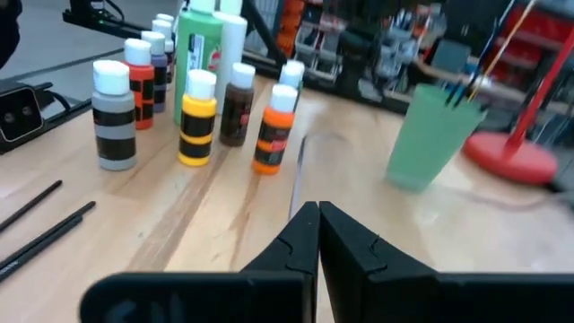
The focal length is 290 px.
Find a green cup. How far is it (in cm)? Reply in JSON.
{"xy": [437, 128], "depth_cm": 34.4}
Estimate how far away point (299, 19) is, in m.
2.316
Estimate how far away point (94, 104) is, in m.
0.247
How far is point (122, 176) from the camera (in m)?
0.278
